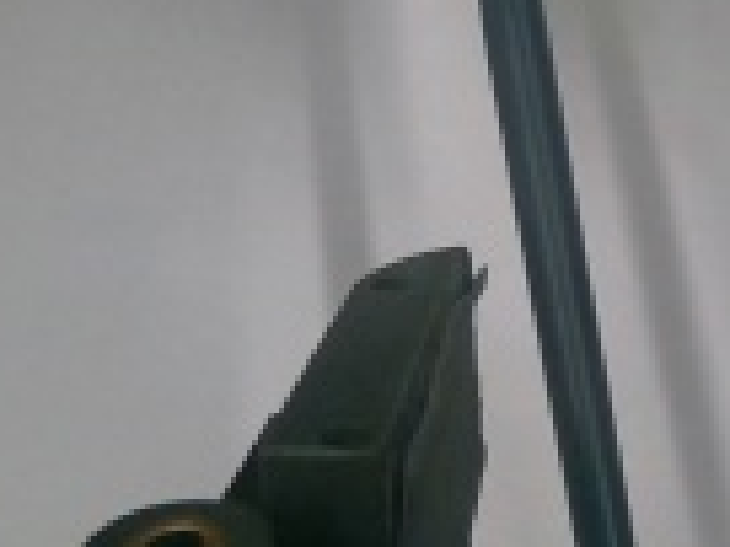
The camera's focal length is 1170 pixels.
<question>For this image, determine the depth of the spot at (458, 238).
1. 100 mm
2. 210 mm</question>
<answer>2</answer>
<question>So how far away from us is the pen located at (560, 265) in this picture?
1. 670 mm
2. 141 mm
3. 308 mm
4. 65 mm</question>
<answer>2</answer>
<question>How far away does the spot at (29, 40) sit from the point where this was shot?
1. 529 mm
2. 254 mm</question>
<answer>2</answer>
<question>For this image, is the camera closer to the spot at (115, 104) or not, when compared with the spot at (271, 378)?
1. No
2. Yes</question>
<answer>1</answer>
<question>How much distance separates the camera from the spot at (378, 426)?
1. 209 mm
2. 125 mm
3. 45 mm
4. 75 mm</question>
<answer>4</answer>
